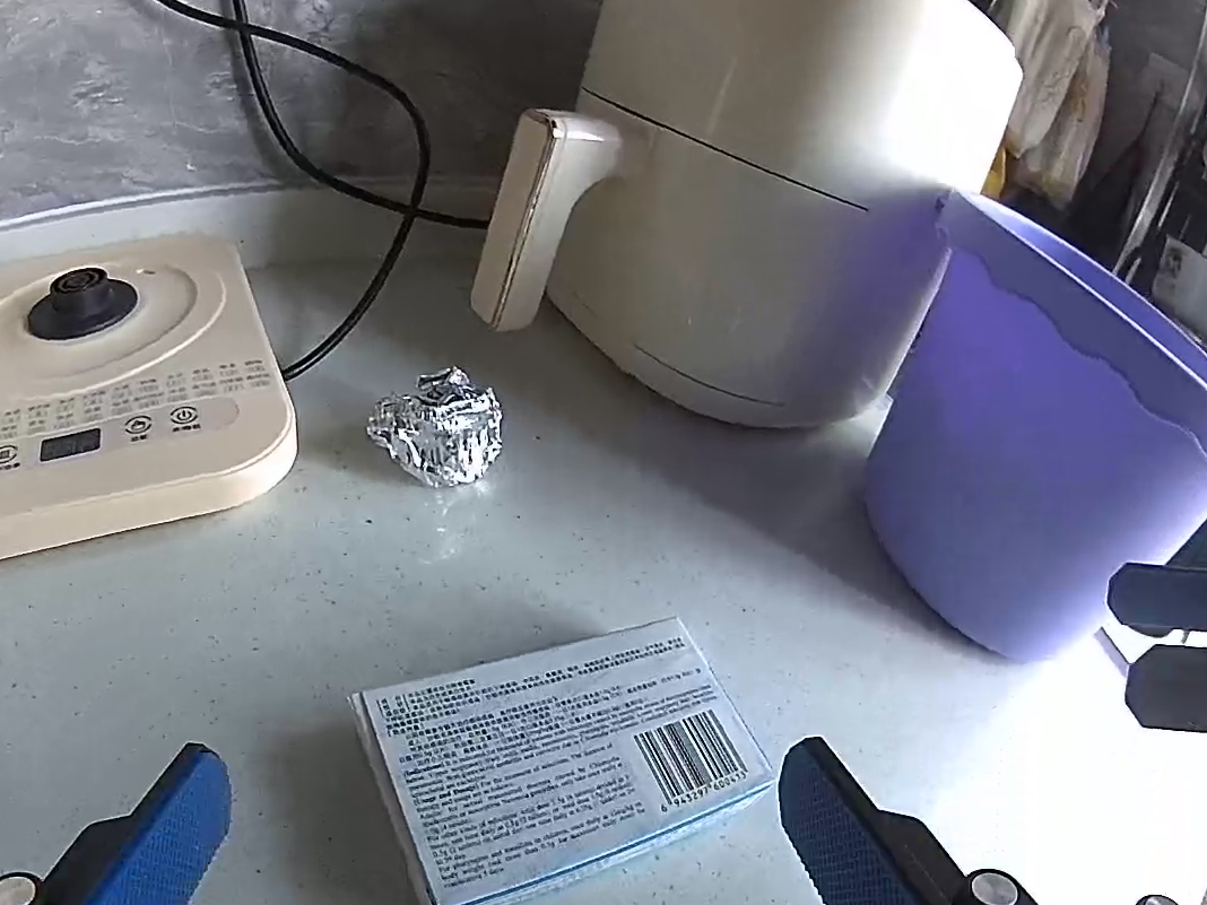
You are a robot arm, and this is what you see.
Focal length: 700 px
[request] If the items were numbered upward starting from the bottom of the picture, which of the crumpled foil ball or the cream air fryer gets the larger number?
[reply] The cream air fryer
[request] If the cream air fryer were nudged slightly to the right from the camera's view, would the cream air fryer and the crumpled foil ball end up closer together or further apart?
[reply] Further apart
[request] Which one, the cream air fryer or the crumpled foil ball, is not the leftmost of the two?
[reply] The cream air fryer
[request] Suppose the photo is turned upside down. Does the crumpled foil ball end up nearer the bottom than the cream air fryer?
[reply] No
